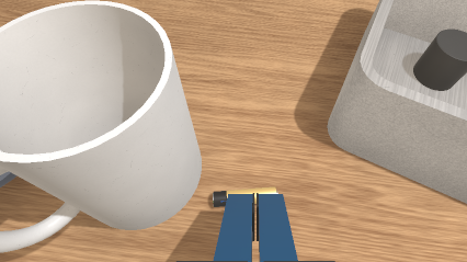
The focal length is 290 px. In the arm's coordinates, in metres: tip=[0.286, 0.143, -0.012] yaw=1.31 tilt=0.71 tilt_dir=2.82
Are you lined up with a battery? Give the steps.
Battery: at (221, 195)
Going straight down, the gripper lands at: (252, 224)
Offset right in the picture: about -0.022 m
Offset up in the picture: about 0.017 m
Picture right, in the arm's axes = (cos(yaw), sin(yaw)) = (cos(1.31), sin(1.31)) = (0.258, 0.966)
Picture up, in the arm's axes = (-sin(yaw), cos(yaw)) = (-0.966, 0.258)
Move = offset right * picture right + offset up * picture up = -0.022 * (0.258, 0.966) + 0.017 * (-0.966, 0.258) = (-0.022, -0.017) m
New position = tip + move = (0.286, 0.143) + (-0.022, -0.017) = (0.264, 0.126) m
Length of the move = sqrt((-0.022)^2 + (-0.017)^2) = 0.028 m
Lined up (within 0.02 m)? 0.028 >= 0.02, so no
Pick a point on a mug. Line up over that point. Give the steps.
Mug: at (70, 103)
Going straight down, the gripper lands at: (252, 224)
Offset right in the picture: about -0.115 m
Offset up in the picture: about 0.060 m
Picture right, in the arm's axes = (cos(yaw), sin(yaw)) = (cos(1.31), sin(1.31)) = (0.258, 0.966)
Picture up, in the arm's axes = (-sin(yaw), cos(yaw)) = (-0.966, 0.258)
Move = offset right * picture right + offset up * picture up = -0.115 * (0.258, 0.966) + 0.060 * (-0.966, 0.258) = (-0.088, -0.096) m
New position = tip + move = (0.286, 0.143) + (-0.088, -0.096) = (0.198, 0.047) m
Length of the move = sqrt((-0.088)^2 + (-0.096)^2) = 0.130 m
Lined up to begin with (within 0.02 m)? 0.130 >= 0.02, so no
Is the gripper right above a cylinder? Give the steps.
Cylinder: at (447, 59)
Going straight down, the gripper lands at: (252, 224)
Offset right in the picture: about 0.158 m
Offset up in the picture: about 0.121 m
Picture right, in the arm's axes = (cos(yaw), sin(yaw)) = (cos(1.31), sin(1.31)) = (0.258, 0.966)
Picture up, in the arm's axes = (-sin(yaw), cos(yaw)) = (-0.966, 0.258)
Move = offset right * picture right + offset up * picture up = 0.158 * (0.258, 0.966) + 0.121 * (-0.966, 0.258) = (-0.076, 0.184) m
New position = tip + move = (0.286, 0.143) + (-0.076, 0.184) = (0.210, 0.327) m
Length of the move = sqrt((-0.076)^2 + 0.184^2) = 0.199 m
Lined up (within 0.02 m)? 0.199 >= 0.02, so no
